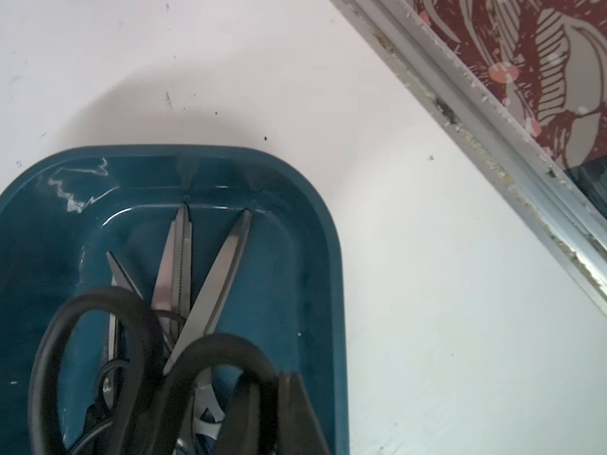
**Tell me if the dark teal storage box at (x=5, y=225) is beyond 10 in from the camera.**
no

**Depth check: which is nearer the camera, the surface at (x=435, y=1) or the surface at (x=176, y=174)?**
the surface at (x=176, y=174)

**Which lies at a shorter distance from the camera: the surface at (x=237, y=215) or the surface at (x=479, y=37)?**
the surface at (x=237, y=215)

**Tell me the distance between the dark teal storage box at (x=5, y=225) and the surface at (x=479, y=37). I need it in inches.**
13.2 in

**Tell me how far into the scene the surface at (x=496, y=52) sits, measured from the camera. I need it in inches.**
10.5 in

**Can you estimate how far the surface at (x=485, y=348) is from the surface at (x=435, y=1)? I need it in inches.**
9.7 in

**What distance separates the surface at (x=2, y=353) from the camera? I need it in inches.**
5.8 in

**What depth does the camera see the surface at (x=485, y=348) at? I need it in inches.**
8.6 in

